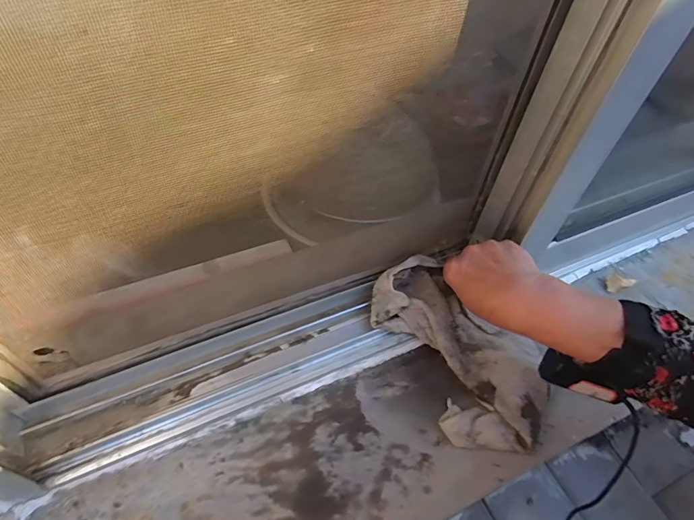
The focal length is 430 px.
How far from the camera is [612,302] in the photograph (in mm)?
358

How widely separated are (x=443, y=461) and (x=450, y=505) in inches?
1.43

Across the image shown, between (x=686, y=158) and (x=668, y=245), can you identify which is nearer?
(x=668, y=245)

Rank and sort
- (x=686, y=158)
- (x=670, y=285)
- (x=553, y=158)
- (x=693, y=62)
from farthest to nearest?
(x=693, y=62) > (x=686, y=158) > (x=670, y=285) > (x=553, y=158)

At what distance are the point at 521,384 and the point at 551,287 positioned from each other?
4.77 inches

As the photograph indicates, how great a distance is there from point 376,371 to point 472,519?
1128 millimetres

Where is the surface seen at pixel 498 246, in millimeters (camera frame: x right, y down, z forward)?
(147, -13, 417)

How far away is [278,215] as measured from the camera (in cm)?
79.1

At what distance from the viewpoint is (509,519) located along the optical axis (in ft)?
4.315

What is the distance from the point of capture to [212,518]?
0.367 m

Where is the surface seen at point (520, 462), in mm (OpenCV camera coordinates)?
(166, 194, 410)

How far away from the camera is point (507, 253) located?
408 millimetres

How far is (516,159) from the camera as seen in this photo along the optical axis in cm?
40.0

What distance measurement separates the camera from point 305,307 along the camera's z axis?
475 mm

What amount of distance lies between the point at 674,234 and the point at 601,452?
1.106 m

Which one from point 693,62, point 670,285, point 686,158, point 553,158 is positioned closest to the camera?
point 553,158

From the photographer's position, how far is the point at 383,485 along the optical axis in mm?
391

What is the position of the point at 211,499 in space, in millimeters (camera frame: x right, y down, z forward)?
(-118, 210, 376)

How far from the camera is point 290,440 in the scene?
0.410 m

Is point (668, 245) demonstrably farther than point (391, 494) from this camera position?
Yes

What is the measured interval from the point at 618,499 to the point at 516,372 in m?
1.316

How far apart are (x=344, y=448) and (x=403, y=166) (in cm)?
53.7

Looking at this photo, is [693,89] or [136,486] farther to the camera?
[693,89]
